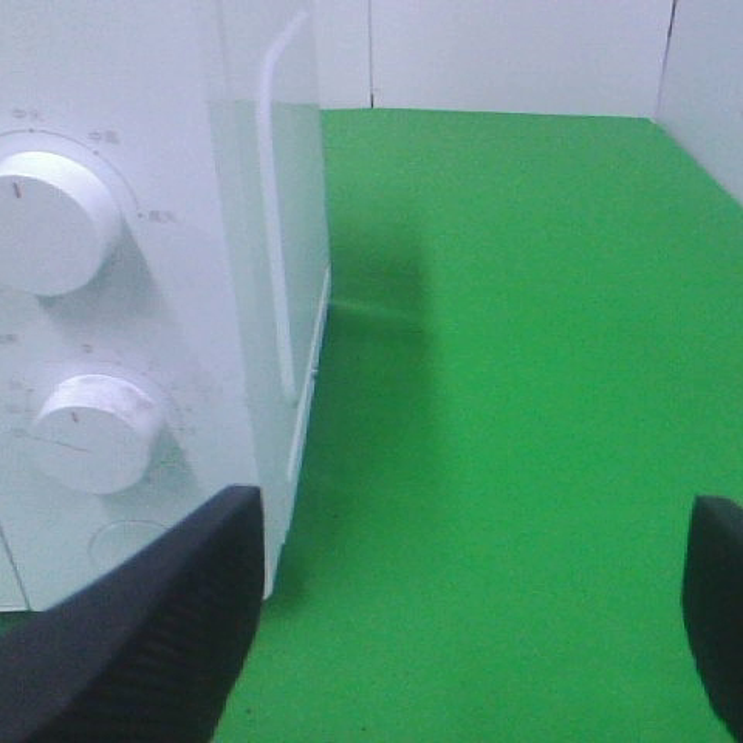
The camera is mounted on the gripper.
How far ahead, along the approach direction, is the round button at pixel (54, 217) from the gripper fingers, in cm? 11.0
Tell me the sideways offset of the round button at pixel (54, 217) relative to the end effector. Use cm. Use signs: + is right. -11.3
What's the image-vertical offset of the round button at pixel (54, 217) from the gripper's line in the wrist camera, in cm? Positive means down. -2.9
